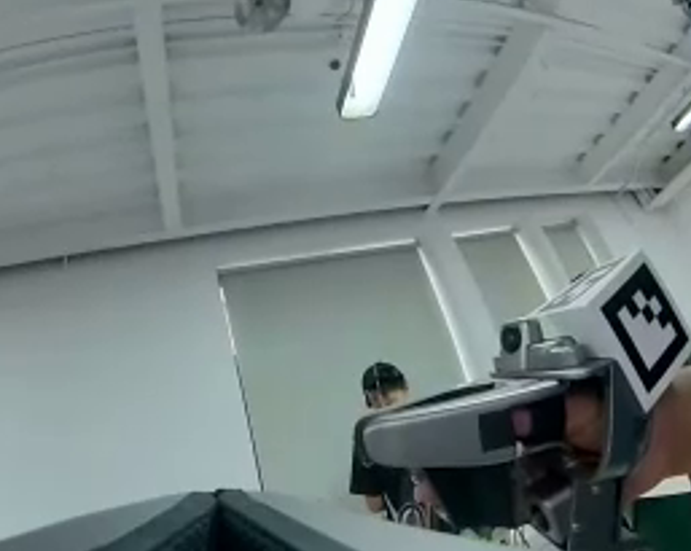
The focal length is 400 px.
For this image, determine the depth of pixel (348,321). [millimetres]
2696
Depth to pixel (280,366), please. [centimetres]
240.1
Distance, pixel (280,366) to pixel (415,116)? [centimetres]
169.6
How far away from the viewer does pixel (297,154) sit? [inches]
93.4
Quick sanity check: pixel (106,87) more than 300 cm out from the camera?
No
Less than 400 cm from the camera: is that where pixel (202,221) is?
Yes
